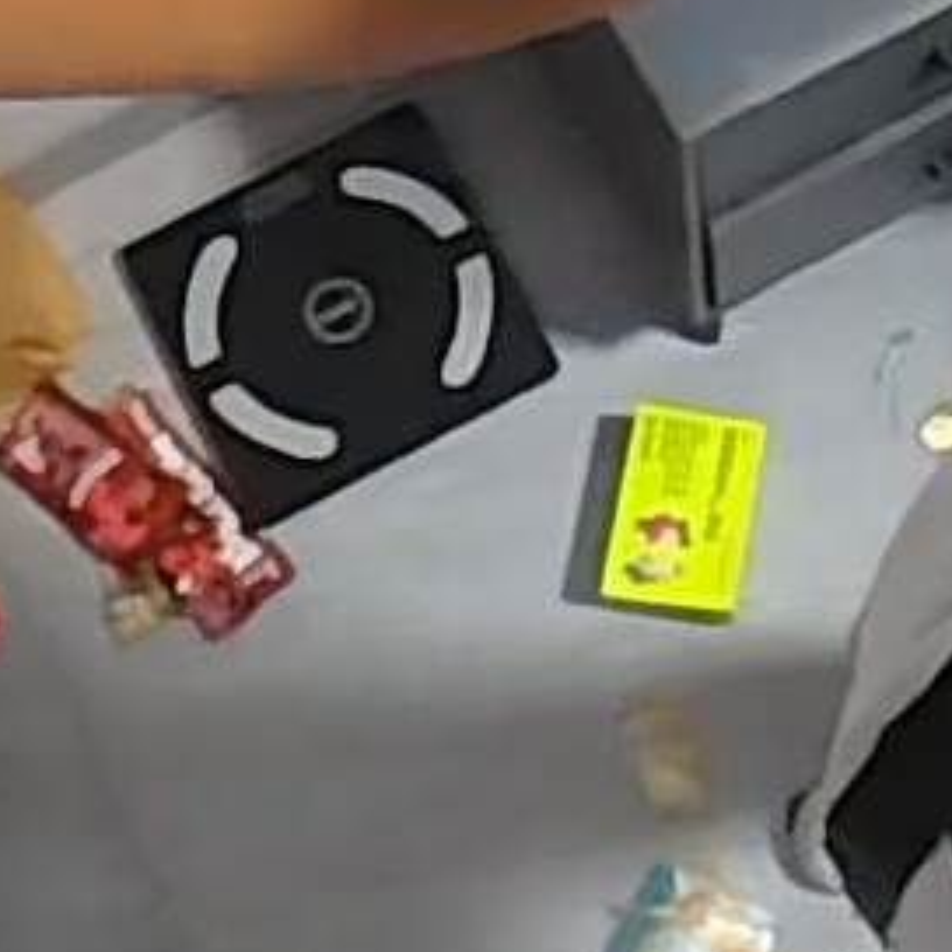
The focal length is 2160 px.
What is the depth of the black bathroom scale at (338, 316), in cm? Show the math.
Endpoints: (176, 392), (487, 226)
True size ≈ 28.1 cm
Size in pixels = √((487 - 176)² + (392 - 226)²) = 353 px
Depth = focal length · true size / size in pixels = 2160 · 28.1 / 353 = 171.9 cm
